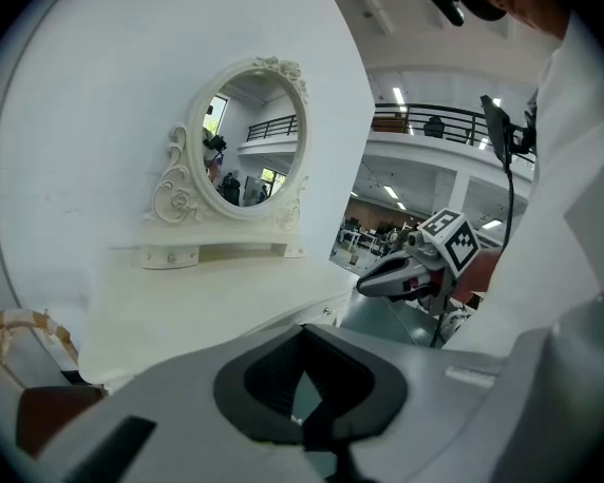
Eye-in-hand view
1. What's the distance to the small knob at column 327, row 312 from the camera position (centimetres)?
63.0
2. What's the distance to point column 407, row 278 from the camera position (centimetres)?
20.8
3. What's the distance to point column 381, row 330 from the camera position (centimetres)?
164.2
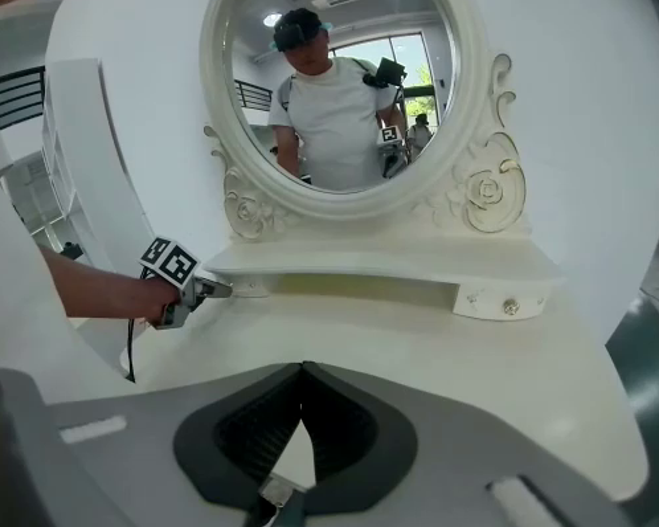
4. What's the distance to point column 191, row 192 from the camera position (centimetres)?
55.3
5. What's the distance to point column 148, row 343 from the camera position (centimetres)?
35.6
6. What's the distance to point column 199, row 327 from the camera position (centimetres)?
39.4
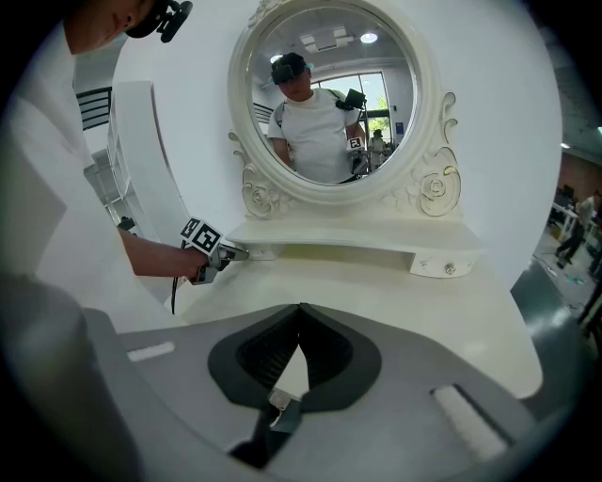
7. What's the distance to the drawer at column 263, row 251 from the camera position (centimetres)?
44.4
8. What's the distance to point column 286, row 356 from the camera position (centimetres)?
9.0
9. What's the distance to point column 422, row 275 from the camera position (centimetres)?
28.2
